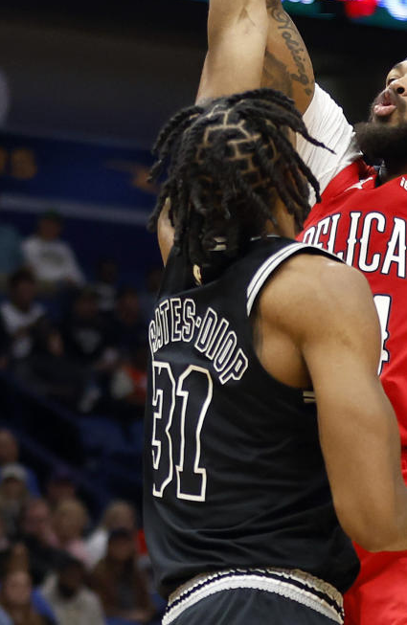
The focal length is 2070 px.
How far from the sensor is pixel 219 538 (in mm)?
3654

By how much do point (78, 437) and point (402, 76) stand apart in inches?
387

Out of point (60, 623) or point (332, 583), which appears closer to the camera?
point (332, 583)

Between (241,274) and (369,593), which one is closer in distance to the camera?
(241,274)

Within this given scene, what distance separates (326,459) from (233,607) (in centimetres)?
31

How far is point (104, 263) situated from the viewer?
16218 mm

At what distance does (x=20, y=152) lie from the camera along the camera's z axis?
17737 millimetres

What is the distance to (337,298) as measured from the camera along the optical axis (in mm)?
3513

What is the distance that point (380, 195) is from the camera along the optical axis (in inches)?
192

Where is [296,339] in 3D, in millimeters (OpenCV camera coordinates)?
(161, 46, 3569)

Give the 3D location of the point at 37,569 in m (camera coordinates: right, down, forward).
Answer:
(-0.95, 1.48, 11.95)

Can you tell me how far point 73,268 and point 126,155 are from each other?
107 inches

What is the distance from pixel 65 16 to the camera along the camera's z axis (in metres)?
18.6

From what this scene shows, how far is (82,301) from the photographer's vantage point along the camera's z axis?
1521cm

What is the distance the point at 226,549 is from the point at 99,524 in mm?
9812

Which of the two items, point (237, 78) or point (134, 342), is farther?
point (134, 342)

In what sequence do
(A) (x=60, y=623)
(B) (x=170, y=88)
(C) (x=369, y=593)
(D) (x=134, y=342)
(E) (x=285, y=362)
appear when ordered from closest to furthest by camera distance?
(E) (x=285, y=362), (C) (x=369, y=593), (A) (x=60, y=623), (D) (x=134, y=342), (B) (x=170, y=88)

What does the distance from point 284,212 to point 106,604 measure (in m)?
8.68

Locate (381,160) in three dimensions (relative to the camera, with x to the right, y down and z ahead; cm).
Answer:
(43, -37, 502)

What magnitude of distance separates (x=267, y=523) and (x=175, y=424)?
0.26 metres

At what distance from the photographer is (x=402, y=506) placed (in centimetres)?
355

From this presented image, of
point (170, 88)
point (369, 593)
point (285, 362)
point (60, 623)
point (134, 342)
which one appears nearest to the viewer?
point (285, 362)

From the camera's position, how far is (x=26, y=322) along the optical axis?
49.3ft
